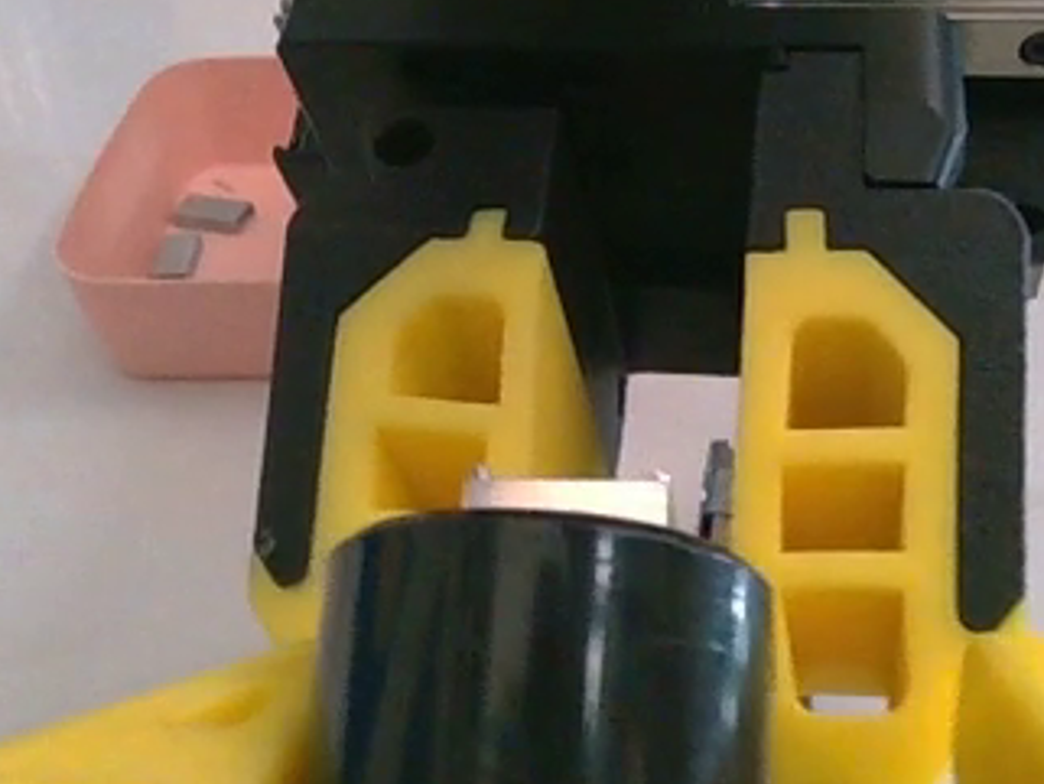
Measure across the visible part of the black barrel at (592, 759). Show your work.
Physical size ≈ 2.5 cm
Endpoints: (307, 759), (765, 759)
Size in pixels = 765 - 307 = 458 px
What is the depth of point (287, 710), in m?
0.079
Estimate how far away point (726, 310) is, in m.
0.163
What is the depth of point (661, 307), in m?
0.163
